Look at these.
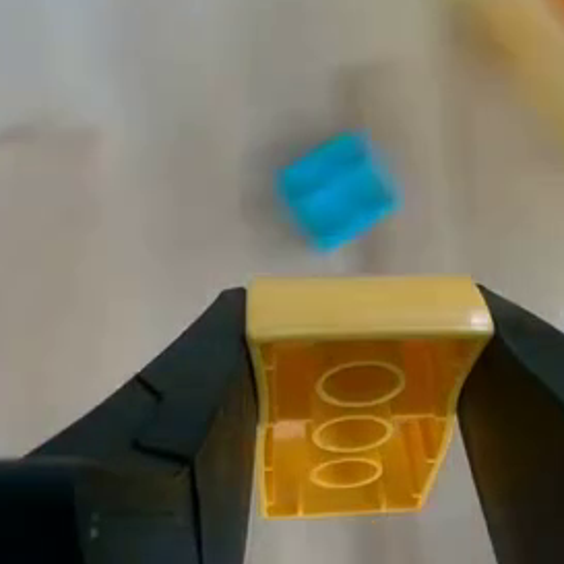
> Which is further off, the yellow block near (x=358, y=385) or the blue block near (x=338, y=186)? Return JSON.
{"result": "blue block"}
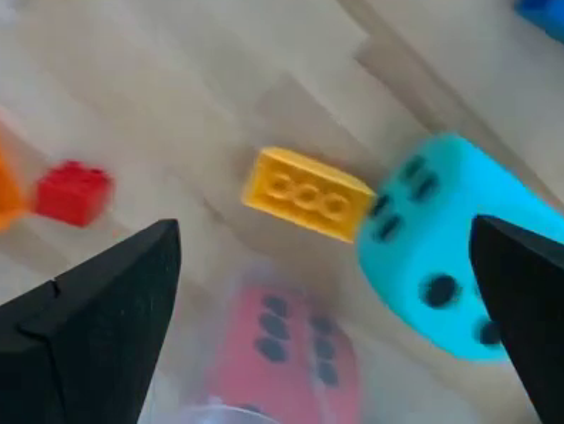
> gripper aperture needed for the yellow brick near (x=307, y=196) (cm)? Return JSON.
{"result_cm": 3.6}
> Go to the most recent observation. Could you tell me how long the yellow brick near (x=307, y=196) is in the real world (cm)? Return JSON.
{"result_cm": 6.5}
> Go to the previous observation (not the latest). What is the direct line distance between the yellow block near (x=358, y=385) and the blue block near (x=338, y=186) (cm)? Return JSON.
{"result_cm": 14.1}
